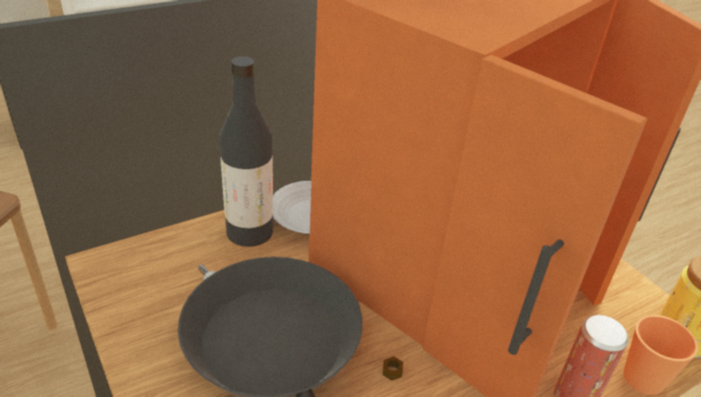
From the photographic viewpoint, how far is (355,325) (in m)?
0.840

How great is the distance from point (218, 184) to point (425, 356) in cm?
69.0

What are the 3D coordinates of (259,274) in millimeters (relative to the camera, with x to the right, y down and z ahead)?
(-132, 110, 917)

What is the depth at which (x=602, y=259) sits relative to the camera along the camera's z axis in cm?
90.9

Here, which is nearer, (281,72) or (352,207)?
(352,207)

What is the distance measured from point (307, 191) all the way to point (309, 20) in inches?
14.76

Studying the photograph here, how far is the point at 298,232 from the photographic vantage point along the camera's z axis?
1035 mm

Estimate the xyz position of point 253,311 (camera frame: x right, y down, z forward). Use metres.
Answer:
(-0.137, 0.159, 0.888)

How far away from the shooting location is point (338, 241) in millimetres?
893

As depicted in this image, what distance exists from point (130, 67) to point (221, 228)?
345 millimetres

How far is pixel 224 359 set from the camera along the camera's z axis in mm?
819

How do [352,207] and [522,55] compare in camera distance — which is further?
[522,55]

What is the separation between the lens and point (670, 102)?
749 mm

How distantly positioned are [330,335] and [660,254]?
70.98 inches

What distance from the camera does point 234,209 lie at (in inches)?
37.72

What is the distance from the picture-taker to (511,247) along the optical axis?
66.9 cm

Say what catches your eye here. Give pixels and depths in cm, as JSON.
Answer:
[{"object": "cup", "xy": [651, 365], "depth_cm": 78.5}, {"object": "bottle", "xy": [246, 163], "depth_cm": 90.2}]

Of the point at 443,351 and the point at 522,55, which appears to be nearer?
the point at 443,351
